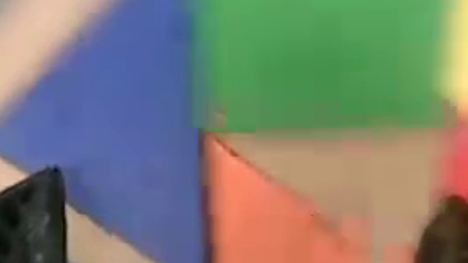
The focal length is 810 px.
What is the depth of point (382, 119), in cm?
12.6
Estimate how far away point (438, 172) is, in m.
0.13
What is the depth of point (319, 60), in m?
0.12
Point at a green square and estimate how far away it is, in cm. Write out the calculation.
Pixel: (321, 2)
Opposite edges: (197, 19), (445, 13)
Span in the image = √((445 - 197)² + (19 - 13)²) = 248 px
Real span ≈ 3.6 cm
Distance from the camera = focal length · real span / span in the image = 810 · 3.6 / 248 = 11.8 cm
